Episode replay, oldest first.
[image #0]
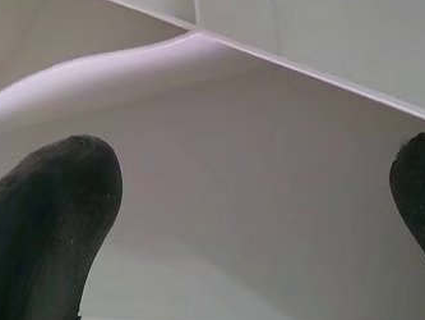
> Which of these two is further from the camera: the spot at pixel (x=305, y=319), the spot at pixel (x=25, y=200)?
the spot at pixel (x=305, y=319)
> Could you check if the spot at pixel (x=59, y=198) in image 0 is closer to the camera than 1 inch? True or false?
false
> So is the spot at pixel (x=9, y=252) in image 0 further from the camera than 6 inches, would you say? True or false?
false
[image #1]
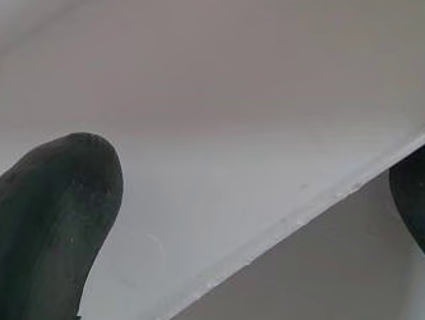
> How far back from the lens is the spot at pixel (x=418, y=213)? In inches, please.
around 3 inches
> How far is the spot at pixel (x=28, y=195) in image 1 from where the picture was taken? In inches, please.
around 3 inches
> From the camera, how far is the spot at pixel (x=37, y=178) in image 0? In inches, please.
around 3 inches
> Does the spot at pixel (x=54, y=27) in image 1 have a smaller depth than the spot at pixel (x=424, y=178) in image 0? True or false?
false
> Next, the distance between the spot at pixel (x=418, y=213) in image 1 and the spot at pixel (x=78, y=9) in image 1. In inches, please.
around 4 inches
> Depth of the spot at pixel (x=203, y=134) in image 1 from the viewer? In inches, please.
around 5 inches
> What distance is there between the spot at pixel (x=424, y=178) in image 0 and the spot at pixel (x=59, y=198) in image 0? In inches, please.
around 2 inches
